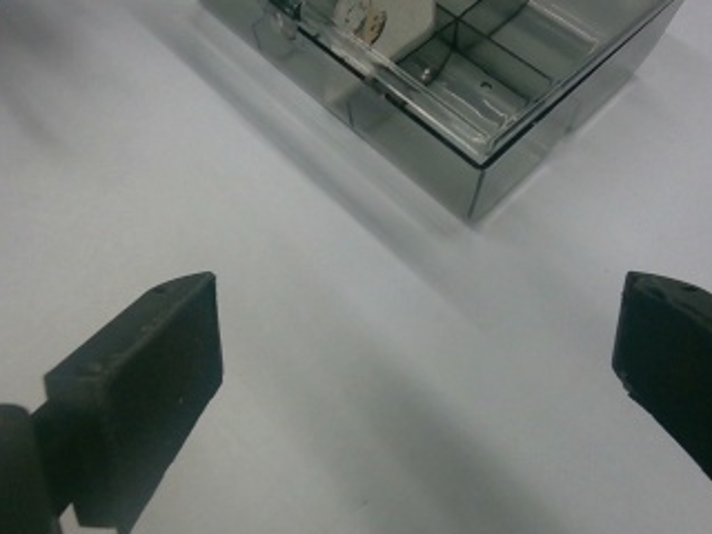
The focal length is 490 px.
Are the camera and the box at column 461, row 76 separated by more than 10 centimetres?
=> yes
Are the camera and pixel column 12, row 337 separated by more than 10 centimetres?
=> yes
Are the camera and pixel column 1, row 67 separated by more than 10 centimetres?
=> yes
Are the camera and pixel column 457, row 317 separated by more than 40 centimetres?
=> no
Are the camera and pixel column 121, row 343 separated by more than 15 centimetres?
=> no
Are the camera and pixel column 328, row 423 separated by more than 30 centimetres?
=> no
